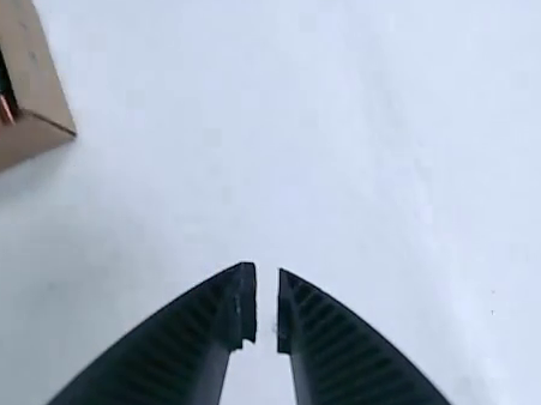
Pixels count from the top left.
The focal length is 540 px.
sensor-to-box at x=10, y=7 distance:
0.323m
camera depth of the point at x=304, y=307:
0.119m
real distance the point at x=304, y=307 to the box at x=10, y=7:
0.293m
the point at x=498, y=2 camera depth:
0.300m
the point at x=107, y=189 distance from viewpoint:
0.328m
closer to camera (the point at x=88, y=95 vs the point at x=479, y=257):
the point at x=479, y=257
